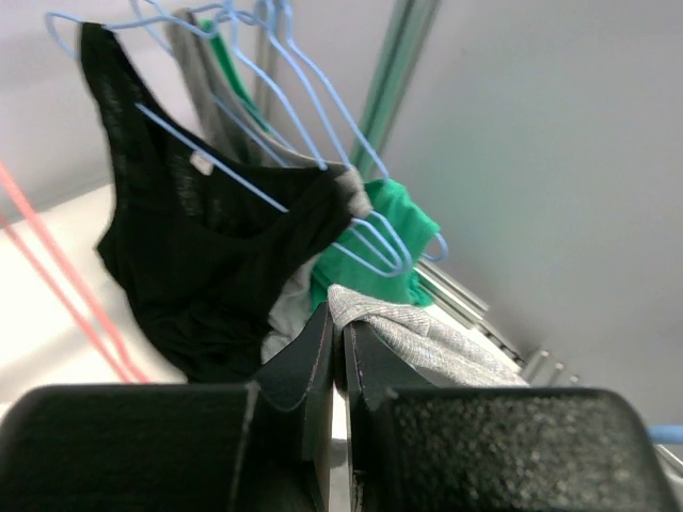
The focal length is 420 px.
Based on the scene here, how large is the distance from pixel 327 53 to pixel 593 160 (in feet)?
1.504

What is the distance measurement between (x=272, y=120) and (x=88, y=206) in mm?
414

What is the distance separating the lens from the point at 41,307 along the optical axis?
0.572 m

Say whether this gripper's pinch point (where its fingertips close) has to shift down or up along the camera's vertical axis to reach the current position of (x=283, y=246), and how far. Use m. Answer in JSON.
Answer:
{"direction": "up", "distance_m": 0.032}

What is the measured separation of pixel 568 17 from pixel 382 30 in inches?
10.27

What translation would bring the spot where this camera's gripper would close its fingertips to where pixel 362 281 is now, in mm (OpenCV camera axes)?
(21, 3, 310)

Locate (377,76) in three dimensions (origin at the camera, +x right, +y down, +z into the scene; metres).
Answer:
(0.043, -0.241, 0.539)

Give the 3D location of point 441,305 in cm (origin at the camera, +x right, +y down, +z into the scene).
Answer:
(16.7, 7.4, 72.1)

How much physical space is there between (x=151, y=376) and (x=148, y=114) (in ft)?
1.115

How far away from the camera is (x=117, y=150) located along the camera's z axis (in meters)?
0.423

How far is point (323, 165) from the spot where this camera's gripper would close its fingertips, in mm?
197

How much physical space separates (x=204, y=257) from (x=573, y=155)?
1.523 feet

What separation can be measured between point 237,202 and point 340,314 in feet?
1.072

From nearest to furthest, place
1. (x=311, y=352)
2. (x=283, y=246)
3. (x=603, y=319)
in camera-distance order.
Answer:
(x=311, y=352), (x=283, y=246), (x=603, y=319)

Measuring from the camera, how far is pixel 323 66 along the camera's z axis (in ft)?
2.414

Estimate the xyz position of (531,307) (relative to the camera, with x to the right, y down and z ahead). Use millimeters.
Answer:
(308, 74, 684)

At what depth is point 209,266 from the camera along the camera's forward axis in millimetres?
489

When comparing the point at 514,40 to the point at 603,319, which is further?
the point at 603,319

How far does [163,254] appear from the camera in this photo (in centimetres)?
49.5

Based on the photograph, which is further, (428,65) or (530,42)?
(428,65)

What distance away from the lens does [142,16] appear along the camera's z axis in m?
0.590

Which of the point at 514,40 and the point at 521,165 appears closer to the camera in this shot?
the point at 514,40

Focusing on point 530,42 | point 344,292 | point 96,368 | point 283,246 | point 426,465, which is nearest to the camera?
point 426,465

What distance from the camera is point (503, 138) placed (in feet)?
1.842

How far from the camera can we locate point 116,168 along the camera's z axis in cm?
44.0

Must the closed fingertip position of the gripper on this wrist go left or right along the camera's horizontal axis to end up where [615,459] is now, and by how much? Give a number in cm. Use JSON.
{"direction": "right", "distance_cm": 2.2}

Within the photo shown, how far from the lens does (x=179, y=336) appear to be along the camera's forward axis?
541mm
